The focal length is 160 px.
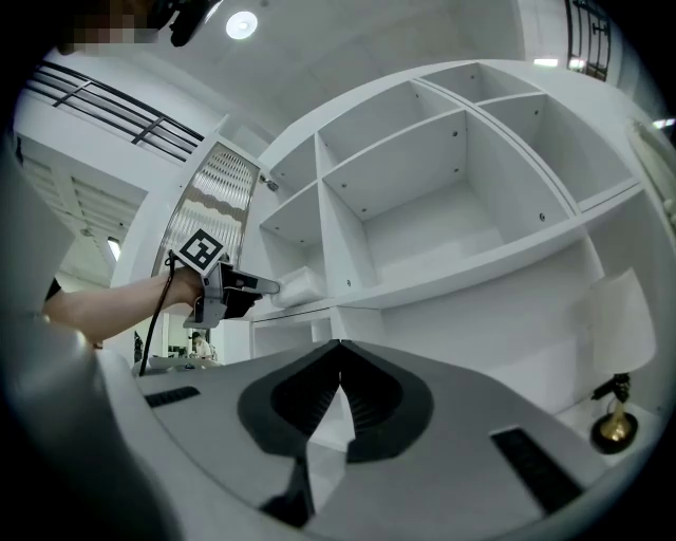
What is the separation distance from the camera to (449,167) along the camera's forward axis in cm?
36.0

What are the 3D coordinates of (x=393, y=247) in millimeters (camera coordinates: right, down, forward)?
(173, -56, 490)

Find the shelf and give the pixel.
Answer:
(506,254)

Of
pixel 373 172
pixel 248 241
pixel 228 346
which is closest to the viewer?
pixel 373 172

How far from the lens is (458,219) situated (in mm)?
391

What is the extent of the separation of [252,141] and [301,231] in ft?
12.687

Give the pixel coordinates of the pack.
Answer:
(299, 285)

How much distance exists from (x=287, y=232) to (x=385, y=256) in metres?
0.369

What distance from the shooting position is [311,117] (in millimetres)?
1468

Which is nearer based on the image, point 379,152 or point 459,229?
point 379,152

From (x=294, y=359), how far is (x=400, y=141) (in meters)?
0.436

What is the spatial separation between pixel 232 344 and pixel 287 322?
107.7cm

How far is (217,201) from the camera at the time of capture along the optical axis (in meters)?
0.402

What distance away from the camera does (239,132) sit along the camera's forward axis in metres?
2.501

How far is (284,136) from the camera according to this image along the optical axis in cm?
180.1

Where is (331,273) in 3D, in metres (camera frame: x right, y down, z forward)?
(-0.014, 0.014, 0.289)

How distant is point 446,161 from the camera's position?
34.2 centimetres

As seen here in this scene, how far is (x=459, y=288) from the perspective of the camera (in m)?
0.346

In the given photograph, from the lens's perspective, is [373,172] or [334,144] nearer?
[373,172]
